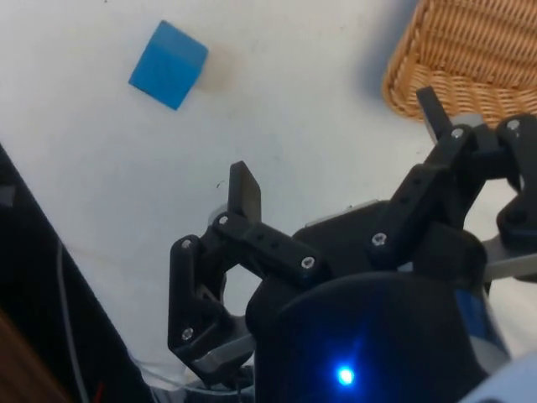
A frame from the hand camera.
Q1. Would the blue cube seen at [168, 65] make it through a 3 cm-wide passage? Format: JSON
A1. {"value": false}

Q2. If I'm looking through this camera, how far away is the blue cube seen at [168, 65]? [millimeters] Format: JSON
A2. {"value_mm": 447}

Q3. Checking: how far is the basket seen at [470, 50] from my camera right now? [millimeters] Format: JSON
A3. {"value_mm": 456}

